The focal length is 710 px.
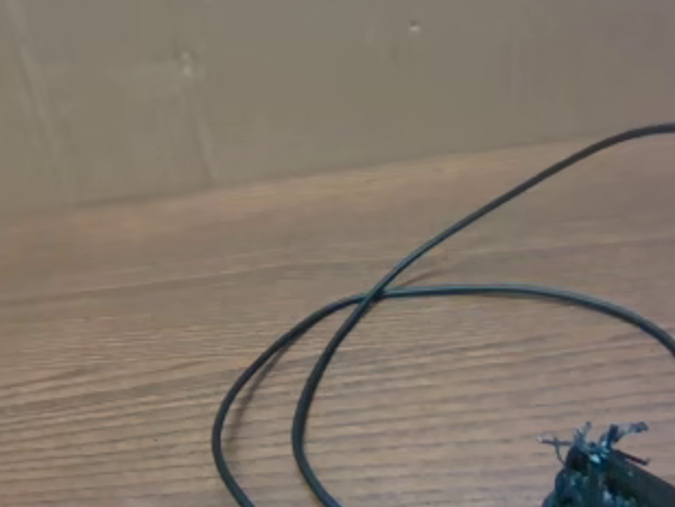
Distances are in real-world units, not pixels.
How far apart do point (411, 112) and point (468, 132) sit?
0.164 ft

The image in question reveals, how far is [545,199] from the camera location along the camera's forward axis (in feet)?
1.74

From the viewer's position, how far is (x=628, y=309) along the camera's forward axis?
1.352 feet

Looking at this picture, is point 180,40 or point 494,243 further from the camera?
point 180,40

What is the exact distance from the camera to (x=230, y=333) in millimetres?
441

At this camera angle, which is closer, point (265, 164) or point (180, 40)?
point (180, 40)

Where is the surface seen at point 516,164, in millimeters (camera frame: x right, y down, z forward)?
(137, -70, 585)

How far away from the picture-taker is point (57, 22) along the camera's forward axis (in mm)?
574

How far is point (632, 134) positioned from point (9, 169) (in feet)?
1.79

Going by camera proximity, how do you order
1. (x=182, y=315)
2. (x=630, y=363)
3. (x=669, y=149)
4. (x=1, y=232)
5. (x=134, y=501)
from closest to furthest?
(x=134, y=501) → (x=630, y=363) → (x=182, y=315) → (x=669, y=149) → (x=1, y=232)

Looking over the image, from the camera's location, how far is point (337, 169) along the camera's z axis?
0.63 m

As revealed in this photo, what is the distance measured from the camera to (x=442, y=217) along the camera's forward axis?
0.53 meters

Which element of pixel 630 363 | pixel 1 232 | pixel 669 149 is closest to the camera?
pixel 630 363

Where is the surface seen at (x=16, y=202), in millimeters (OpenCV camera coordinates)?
(-317, -50, 660)

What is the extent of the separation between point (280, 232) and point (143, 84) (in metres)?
0.19

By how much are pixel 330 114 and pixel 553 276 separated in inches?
9.75

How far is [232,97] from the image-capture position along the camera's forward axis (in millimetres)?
604

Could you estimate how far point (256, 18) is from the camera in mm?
571

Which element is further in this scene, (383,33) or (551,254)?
(383,33)

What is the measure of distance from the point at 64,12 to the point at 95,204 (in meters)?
0.18

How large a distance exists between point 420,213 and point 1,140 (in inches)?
15.54

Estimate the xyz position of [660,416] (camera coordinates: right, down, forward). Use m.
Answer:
(0.139, 0.071, 0.344)

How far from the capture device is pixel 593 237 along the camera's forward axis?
48.0 centimetres
